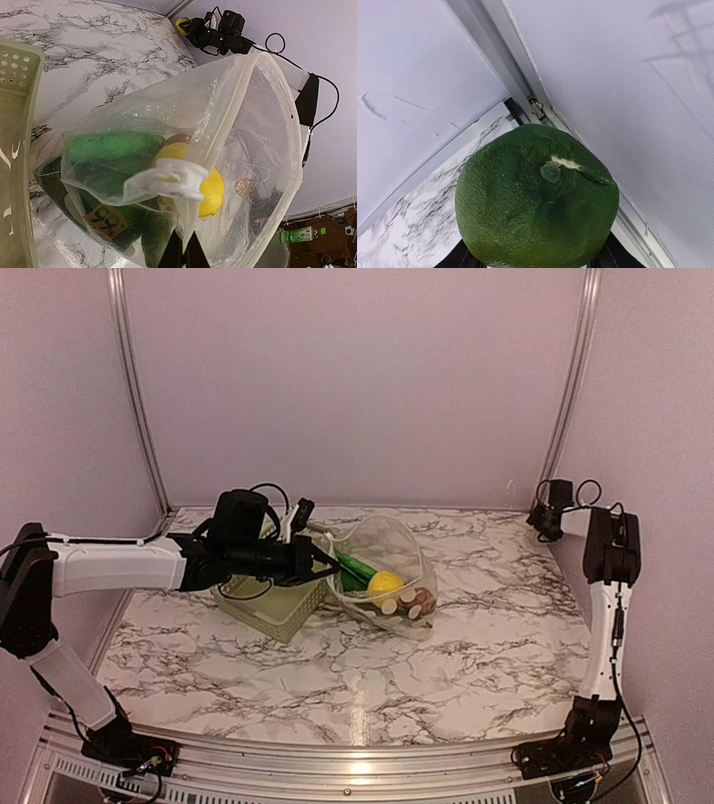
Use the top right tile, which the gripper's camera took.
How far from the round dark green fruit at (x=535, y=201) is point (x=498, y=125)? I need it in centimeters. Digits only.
11
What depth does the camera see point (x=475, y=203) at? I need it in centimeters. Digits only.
6
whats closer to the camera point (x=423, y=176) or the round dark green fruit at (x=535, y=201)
round dark green fruit at (x=535, y=201)
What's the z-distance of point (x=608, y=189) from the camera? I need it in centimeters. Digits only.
7
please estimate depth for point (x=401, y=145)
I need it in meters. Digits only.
0.16
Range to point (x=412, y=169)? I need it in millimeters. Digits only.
188
